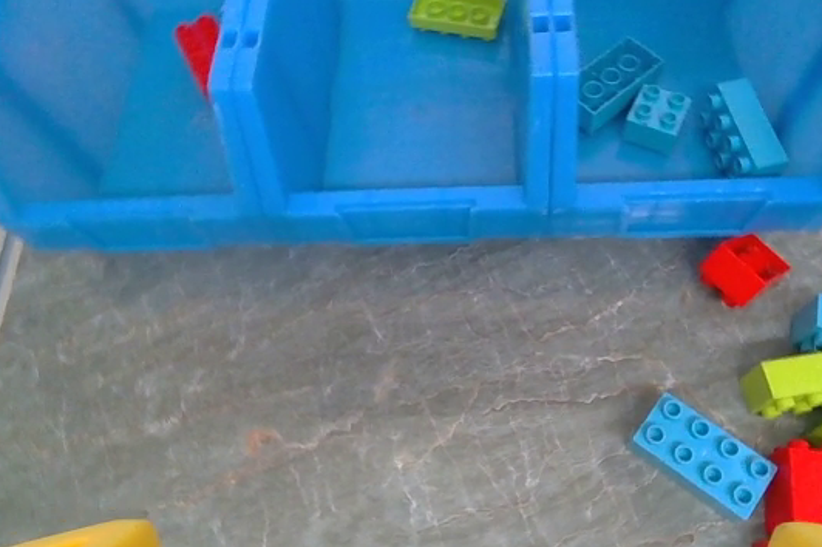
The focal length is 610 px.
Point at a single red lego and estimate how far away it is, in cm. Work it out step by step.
Position in the image: (743, 268)
Edges: (717, 245), (763, 291)
Apparent size = √((763 - 717)² + (291 - 245)²) = 65 px
Real size ≈ 3.3 cm
Depth = focal length × real size / apparent size = 610 × 3.3 / 65 = 31.0 cm
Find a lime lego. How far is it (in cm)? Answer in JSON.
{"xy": [458, 11], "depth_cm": 43.1}
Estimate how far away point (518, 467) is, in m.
0.32
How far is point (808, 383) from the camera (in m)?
0.29
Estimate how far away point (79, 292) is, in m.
0.38
